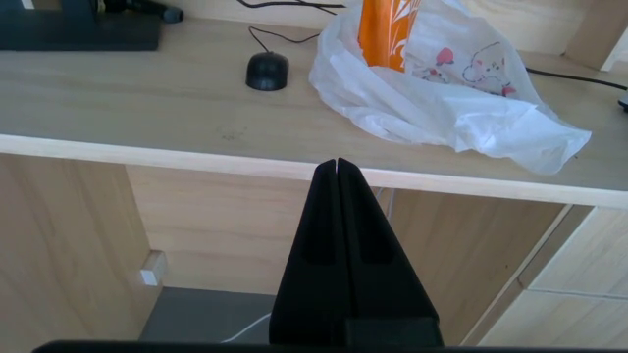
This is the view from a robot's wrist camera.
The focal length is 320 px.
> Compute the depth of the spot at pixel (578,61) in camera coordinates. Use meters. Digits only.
0.592
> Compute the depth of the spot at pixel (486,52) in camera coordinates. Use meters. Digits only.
0.418
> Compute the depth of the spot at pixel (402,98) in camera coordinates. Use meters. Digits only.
0.282
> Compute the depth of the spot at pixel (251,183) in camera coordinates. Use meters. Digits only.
0.842
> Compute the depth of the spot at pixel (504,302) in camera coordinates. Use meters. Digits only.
0.374
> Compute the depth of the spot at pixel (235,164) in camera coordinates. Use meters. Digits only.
0.275
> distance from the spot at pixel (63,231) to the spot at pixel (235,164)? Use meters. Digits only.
0.567
